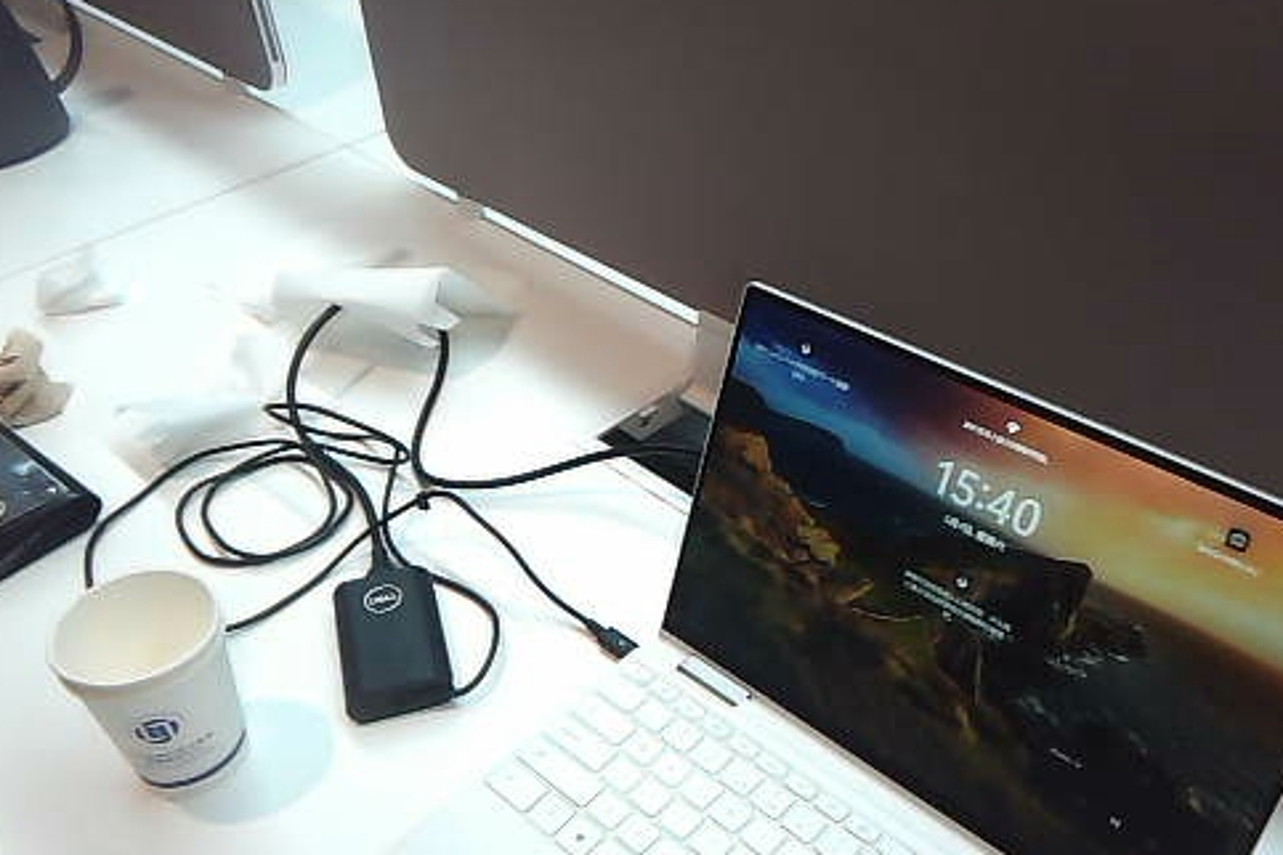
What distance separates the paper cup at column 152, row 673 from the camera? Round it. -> 21 inches
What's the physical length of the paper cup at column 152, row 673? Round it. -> 4 inches
